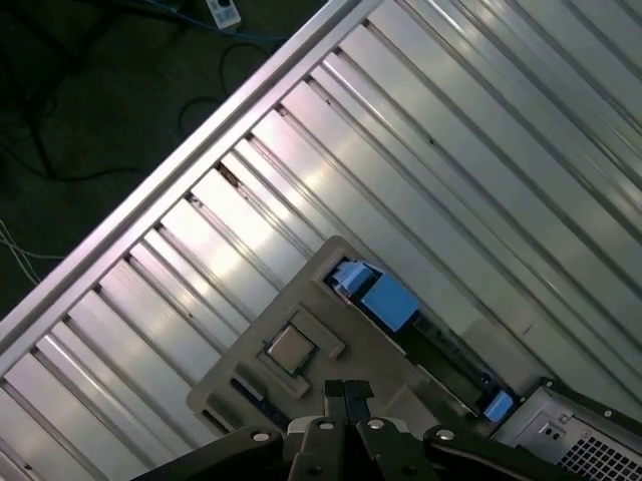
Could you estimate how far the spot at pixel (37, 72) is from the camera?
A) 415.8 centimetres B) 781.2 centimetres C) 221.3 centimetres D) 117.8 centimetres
D)
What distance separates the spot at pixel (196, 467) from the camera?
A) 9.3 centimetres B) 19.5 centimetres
A)
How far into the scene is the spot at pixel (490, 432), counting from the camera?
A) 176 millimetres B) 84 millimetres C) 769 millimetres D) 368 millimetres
D)
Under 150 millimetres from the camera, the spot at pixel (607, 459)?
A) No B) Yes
A)
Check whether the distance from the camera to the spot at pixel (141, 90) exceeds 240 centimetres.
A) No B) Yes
A)
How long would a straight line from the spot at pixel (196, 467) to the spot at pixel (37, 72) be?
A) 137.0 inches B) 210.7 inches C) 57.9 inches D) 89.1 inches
C)
